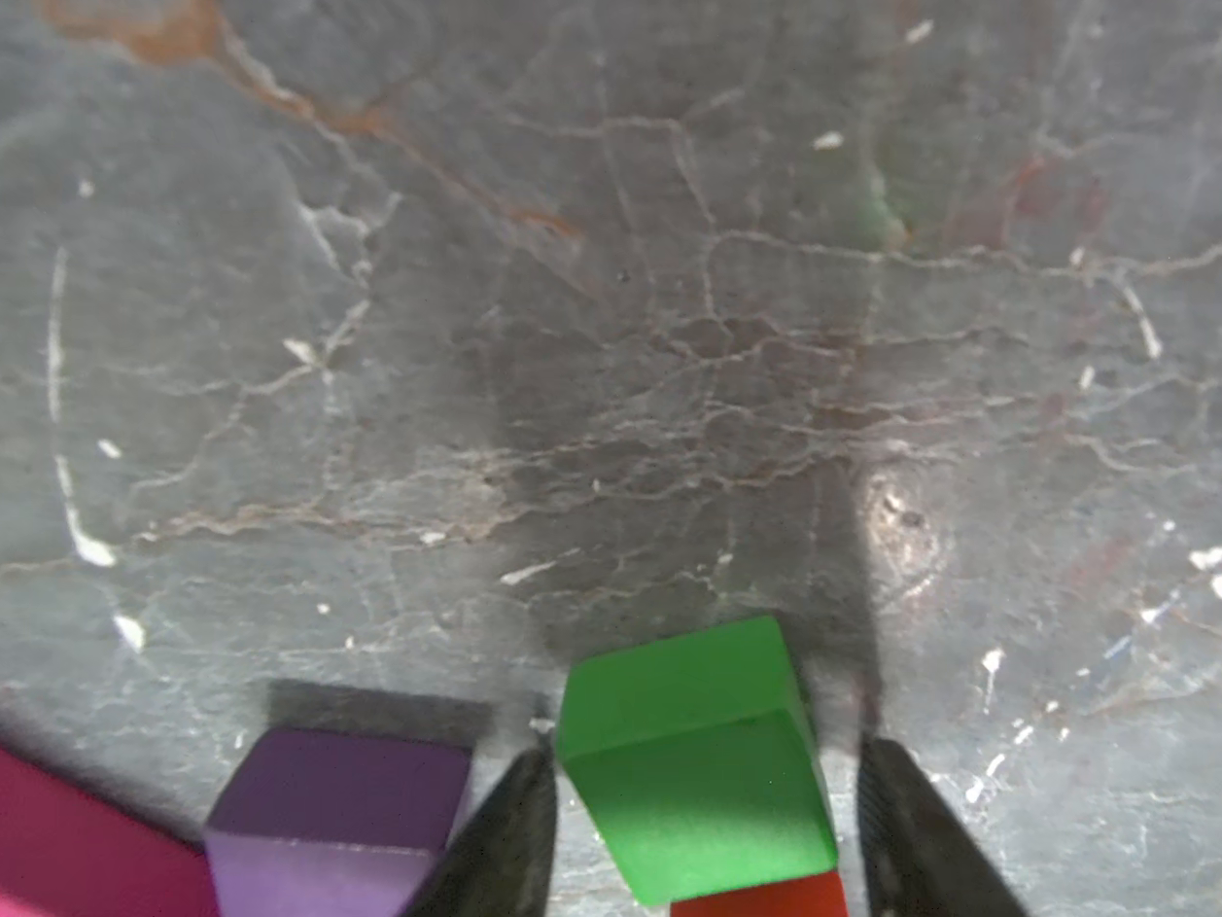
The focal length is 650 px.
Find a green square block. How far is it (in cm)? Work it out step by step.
Pixel: (686, 756)
Edge pixels: (660, 641), (719, 892)
Size in pixels = sqrt((719 - 660)^2 + (892 - 641)^2) = 258 px
Physical size: about 3.3 cm
Distance = focal length * physical size / size in pixels = 650 * 3.3 / 258 = 8.3 cm
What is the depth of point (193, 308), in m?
0.067
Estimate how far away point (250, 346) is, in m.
0.069
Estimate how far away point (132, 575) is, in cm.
8.1
